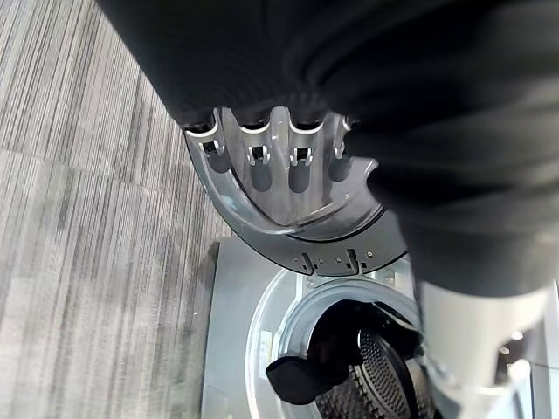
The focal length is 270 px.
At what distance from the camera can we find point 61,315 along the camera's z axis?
1.613ft

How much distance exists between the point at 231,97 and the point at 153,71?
2.1 cm

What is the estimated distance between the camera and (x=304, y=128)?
0.131m

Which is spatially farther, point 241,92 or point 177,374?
point 177,374

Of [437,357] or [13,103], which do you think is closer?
[437,357]

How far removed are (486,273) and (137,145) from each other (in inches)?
26.86

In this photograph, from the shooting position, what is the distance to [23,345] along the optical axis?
0.452m

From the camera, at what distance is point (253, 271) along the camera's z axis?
598 mm

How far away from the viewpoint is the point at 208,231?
0.712 meters

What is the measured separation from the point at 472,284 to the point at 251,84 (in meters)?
0.071

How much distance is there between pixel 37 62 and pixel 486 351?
0.728 meters

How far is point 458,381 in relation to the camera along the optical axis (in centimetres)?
8.3

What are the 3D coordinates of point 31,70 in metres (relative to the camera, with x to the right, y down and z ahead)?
(-0.451, -0.278, 0.480)

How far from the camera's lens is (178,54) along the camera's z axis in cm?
6.2

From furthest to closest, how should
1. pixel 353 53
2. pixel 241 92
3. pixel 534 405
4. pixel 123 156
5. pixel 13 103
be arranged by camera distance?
pixel 123 156
pixel 13 103
pixel 534 405
pixel 241 92
pixel 353 53

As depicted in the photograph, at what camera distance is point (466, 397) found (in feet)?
0.275

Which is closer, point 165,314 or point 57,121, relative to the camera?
point 57,121

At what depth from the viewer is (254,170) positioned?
204mm

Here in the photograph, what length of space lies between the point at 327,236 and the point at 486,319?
0.344 meters

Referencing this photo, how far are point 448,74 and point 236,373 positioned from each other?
2.123 ft

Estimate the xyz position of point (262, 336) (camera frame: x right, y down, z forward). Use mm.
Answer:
(-47, 225, 557)

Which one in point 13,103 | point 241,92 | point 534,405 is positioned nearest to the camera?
point 241,92

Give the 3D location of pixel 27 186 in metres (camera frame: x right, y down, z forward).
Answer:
(-0.443, -0.069, 0.469)
